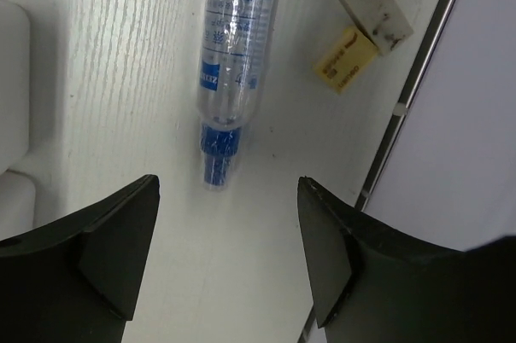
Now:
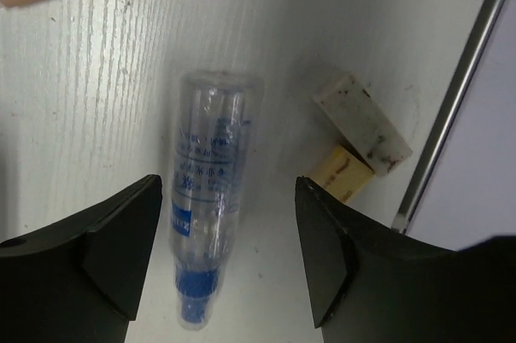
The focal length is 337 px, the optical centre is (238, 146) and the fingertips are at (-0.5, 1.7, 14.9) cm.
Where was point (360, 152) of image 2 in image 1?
[366, 28]
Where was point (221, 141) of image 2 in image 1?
out of view
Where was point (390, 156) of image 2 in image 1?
[394, 34]
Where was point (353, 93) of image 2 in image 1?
out of view
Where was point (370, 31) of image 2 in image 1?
out of view
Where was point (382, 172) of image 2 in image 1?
[385, 50]
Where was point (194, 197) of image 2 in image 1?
[222, 51]
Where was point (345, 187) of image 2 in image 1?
[352, 62]
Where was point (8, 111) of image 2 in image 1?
out of view
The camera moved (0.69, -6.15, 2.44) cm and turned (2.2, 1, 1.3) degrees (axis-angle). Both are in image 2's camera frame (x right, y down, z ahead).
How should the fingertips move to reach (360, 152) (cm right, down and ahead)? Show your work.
Same point in image 1: (366, 28)
Lens distortion: small
With the camera's turn undone = (366, 28) rotated by (-2.2, -1, -1.3) degrees = (355, 40)
Parallax in y = 40 - 152 = -112 px
Pixels from centre = 40 - 146 = -106 px
Depth = (focal length * move down - pixels from centre * move ahead) / parallax = (337 * (-6.15) - (-106) * 2.44) / (-112) = (-2072.55 - (-258.64)) / (-112) = -1813.91 / (-112) = 16.2 cm
Right of the camera = (x - centre x) * depth / focal length = (360 - 238) * 16.2 / 337 = 5.9 cm
Down from the camera = (y - centre y) * depth / focal length = (152 - 146) * 16.2 / 337 = 0.3 cm
From the fingertips = (right, down, depth) - fingertips = (5.9, 0.3, 16.2) - (-0.5, 1.7, 14.9) = (6.4, -1.4, 1.3) cm
Between the fingers? no
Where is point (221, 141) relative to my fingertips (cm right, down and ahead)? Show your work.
Same point in image 1: out of view, so can't triangulate
Depth by eye ≈ 13.5 cm
Right of the camera = (x - centre x) * depth / focal length = (221 - 238) * 13.5 / 337 = -0.7 cm
Down from the camera = (y - centre y) * depth / focal length = (141 - 146) * 13.5 / 337 = -0.2 cm
From the fingertips = (right, down, depth) - fingertips = (-0.7, -0.2, 13.5) - (-0.5, 1.7, 14.9) = (-0.2, -1.9, -1.4) cm
Between the fingers? no
